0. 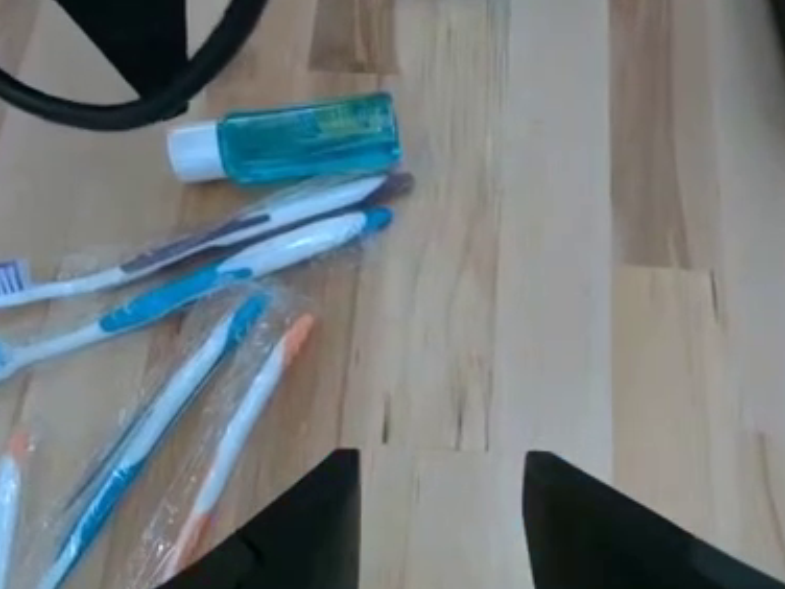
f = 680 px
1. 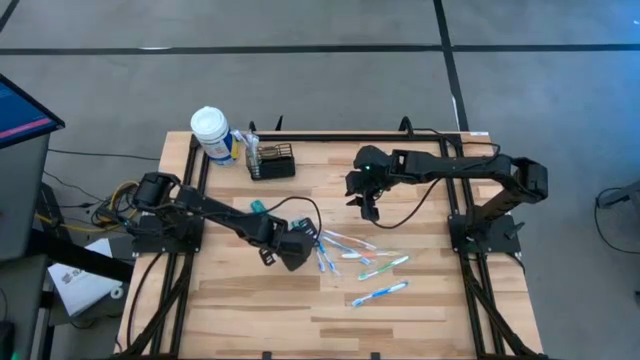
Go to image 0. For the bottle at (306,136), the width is 29 mm.
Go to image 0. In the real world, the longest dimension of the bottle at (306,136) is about 91 mm.
